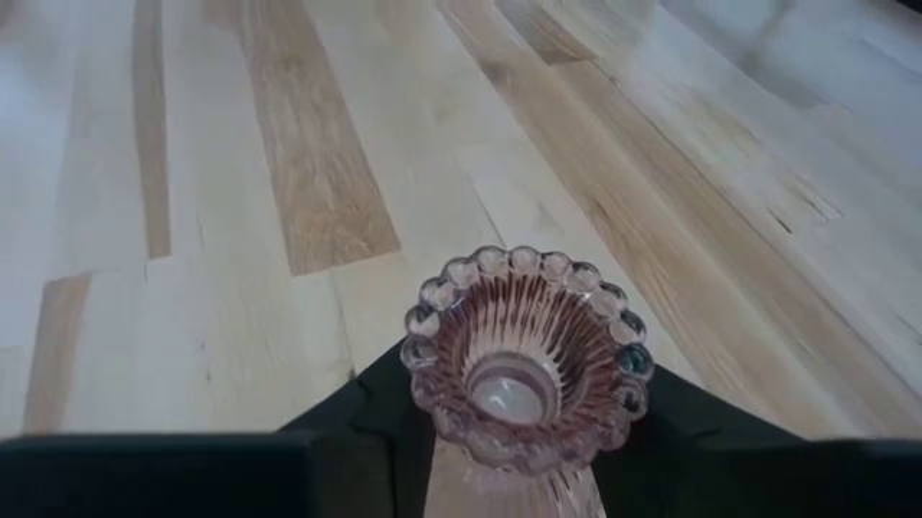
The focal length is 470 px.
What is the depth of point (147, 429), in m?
0.15
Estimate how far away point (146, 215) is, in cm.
19.8
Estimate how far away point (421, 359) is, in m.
0.07
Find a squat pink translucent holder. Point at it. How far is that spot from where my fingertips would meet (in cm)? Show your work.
Where the fingertips would meet: at (507, 340), depth: about 10.9 cm
Squat pink translucent holder: at (526, 359), depth: about 8.6 cm
Ahead = object depth - fingertip depth = 8.6 - 10.9 = -2.3 cm
Right of the fingertips: about 0.1 cm
Down from the fingertips: about -0.1 cm
Total distance = sqrt(ahead^2 + right^2 + down^2) = sqrt((-2.3)^2 + 0.1^2 + (-0.1)^2) = 2.3 cm
